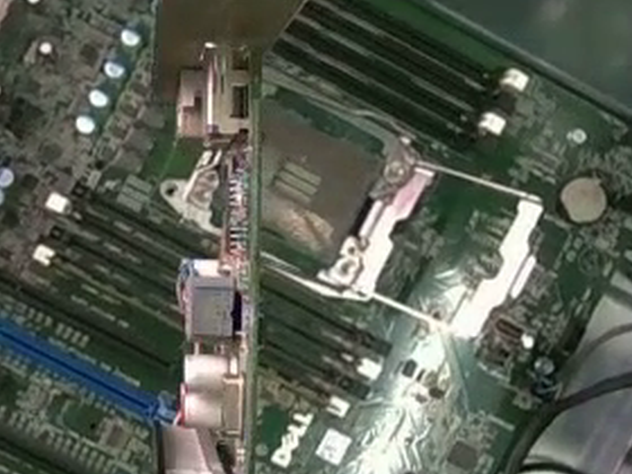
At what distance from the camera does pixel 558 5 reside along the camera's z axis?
34.9 centimetres

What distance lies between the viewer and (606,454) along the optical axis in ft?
1.41

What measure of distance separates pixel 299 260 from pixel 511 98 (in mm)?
110

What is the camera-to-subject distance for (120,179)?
1.242ft

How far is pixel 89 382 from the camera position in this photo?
1.191 ft

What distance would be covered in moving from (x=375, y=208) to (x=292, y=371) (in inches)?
3.09

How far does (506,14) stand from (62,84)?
18.4 cm

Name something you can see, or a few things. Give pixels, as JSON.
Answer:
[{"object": "gpu", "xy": [215, 346]}]

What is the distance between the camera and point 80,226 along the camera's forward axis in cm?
37.3

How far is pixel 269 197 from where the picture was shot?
38.9 centimetres

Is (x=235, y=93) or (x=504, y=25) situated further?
(x=504, y=25)

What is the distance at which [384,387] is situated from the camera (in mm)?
397

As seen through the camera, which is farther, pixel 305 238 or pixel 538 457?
pixel 538 457

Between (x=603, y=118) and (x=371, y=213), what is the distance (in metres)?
0.11

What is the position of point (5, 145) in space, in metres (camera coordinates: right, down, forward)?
(-0.133, -0.040, 0.370)

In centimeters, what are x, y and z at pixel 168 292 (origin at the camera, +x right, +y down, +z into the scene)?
(-6.4, 2.4, 37.9)

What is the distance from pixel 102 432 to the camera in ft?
1.23
